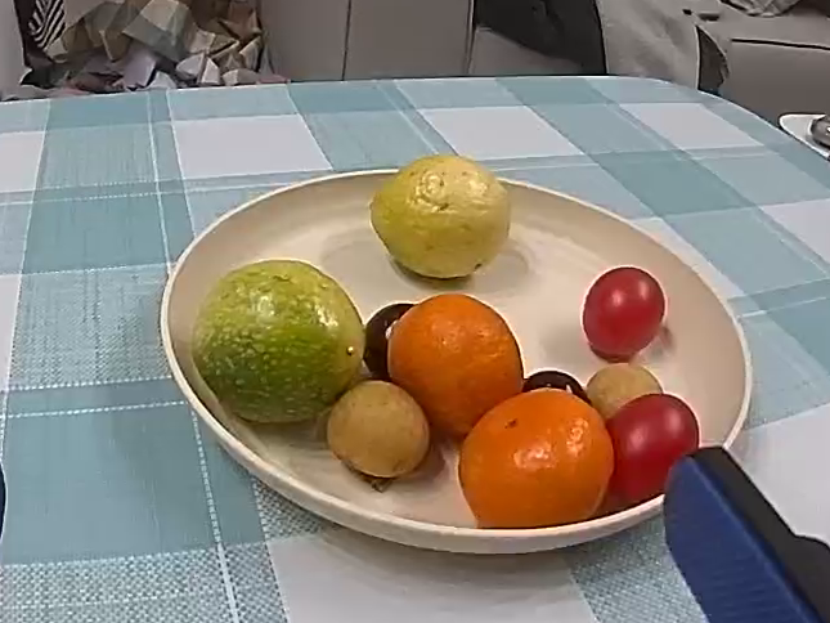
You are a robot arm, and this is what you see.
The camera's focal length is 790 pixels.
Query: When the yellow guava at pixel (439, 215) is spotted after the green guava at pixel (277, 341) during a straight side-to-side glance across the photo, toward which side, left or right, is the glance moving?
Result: right
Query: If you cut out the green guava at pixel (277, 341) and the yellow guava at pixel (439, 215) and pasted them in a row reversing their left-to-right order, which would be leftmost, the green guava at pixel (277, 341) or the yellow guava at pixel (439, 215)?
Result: the yellow guava
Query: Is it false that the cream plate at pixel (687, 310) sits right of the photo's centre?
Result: no
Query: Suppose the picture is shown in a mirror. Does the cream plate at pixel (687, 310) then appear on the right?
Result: no
